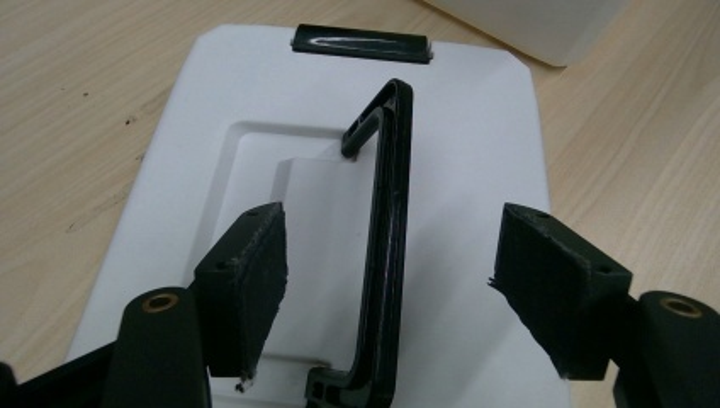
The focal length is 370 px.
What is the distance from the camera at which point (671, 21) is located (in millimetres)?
236

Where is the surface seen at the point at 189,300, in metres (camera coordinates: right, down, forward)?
(-0.030, 0.017, 0.065)

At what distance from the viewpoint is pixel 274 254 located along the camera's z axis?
0.284ft

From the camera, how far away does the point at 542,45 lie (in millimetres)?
205

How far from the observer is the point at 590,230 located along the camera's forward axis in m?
0.18

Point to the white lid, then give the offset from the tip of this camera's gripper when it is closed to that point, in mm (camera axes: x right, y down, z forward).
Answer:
[474,160], offset (41, -26, 51)

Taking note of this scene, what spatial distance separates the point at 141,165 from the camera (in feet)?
0.53

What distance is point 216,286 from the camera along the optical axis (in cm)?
6.7

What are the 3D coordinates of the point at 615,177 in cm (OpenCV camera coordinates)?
(13.4, -1.3, 19.0)

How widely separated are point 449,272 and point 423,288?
12mm

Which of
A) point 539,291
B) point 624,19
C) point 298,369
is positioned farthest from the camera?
point 624,19

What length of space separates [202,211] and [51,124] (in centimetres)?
12.1

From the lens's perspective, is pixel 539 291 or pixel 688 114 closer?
pixel 539 291

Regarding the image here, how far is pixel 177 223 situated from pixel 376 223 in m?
0.09

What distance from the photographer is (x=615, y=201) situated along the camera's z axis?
18.5 cm

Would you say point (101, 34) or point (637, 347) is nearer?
point (637, 347)

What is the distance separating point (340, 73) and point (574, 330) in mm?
149

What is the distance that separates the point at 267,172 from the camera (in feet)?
0.53
